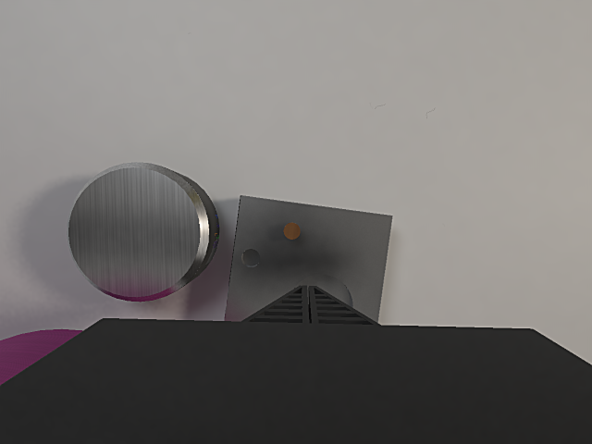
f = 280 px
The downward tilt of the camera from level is 88°.
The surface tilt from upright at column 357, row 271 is 90°.
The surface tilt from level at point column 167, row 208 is 0°.
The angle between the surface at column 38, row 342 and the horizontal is 86°.
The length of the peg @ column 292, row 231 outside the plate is 7 millimetres.
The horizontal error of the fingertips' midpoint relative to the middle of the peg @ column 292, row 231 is 32 millimetres.
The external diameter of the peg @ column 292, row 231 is 11 millimetres.
